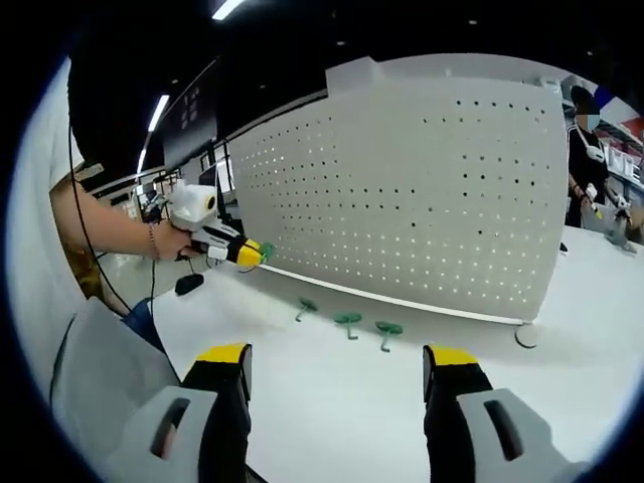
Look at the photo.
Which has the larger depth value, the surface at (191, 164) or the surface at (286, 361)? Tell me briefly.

The surface at (191, 164), it's more distant.

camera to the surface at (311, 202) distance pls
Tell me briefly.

About 403 millimetres.

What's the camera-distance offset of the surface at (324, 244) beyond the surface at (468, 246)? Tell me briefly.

157 millimetres, approximately.

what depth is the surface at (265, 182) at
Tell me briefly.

It's about 459 millimetres away.

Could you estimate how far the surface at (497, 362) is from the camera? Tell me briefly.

Estimated at 198 millimetres.

